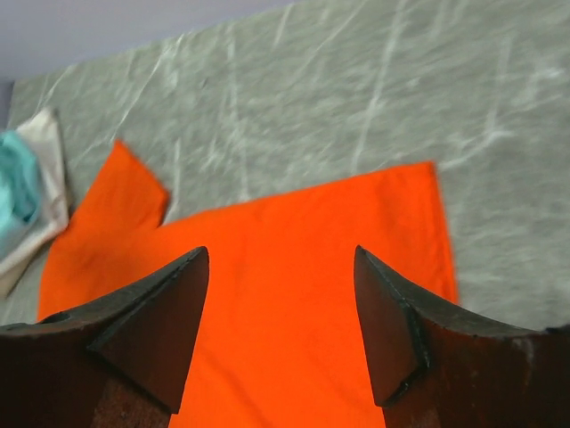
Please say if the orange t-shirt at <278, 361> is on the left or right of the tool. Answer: Left.
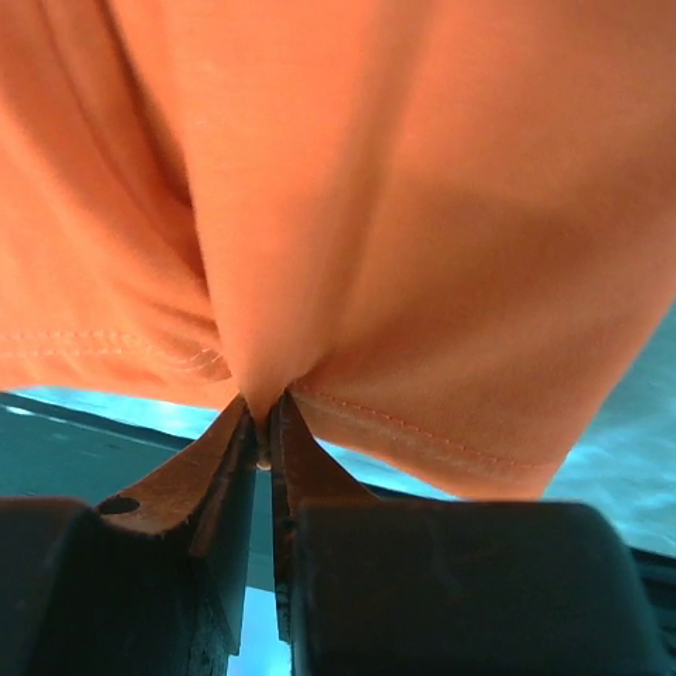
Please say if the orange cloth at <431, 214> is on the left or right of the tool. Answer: Right.
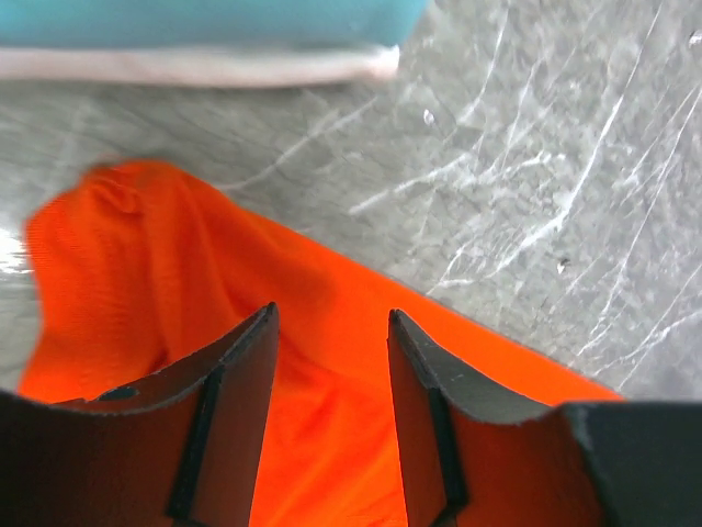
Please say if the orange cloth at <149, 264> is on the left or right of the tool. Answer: Left.
